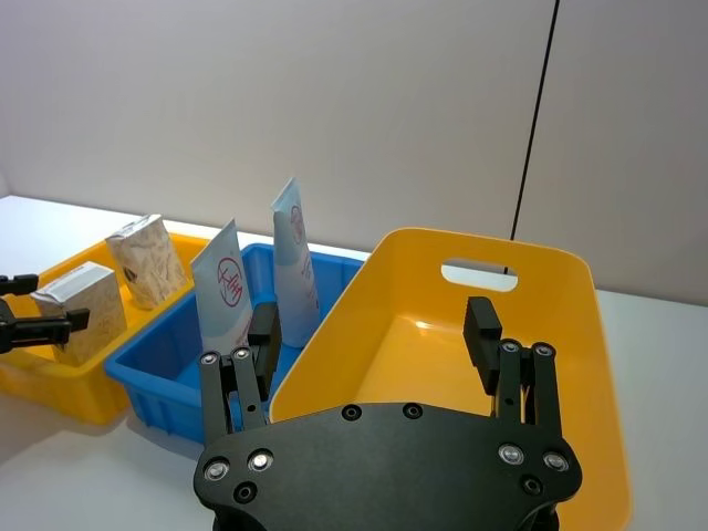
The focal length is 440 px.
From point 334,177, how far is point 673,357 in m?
0.425

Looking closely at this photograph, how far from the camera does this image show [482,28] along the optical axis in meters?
0.427

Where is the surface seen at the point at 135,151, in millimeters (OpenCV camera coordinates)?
(-353, -180, 690)

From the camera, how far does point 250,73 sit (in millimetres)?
547

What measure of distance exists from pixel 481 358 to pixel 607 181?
0.379 meters

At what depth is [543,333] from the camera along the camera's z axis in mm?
401

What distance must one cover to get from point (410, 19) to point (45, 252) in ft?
2.010

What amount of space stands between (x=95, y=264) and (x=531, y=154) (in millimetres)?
451

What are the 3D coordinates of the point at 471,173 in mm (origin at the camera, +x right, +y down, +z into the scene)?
(133, -104, 498)

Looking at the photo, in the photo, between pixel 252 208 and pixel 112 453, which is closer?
pixel 112 453

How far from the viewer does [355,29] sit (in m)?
0.472

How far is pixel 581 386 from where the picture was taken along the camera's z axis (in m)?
0.289

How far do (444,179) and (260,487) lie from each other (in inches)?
18.02

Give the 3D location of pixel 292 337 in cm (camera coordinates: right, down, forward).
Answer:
(-6.2, 7.3, 42.8)

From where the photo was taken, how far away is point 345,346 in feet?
1.129

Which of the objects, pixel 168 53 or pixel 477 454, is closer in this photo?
pixel 477 454

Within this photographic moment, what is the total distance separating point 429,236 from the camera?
0.414 m

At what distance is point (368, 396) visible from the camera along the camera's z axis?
388 millimetres

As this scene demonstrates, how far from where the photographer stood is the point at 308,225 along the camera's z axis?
0.636 m

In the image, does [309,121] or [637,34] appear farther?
[309,121]

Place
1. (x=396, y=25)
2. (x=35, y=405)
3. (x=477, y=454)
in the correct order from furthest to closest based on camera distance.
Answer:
1. (x=396, y=25)
2. (x=35, y=405)
3. (x=477, y=454)

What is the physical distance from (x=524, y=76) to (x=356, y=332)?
0.306 meters

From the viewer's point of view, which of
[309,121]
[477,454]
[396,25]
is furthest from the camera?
[309,121]
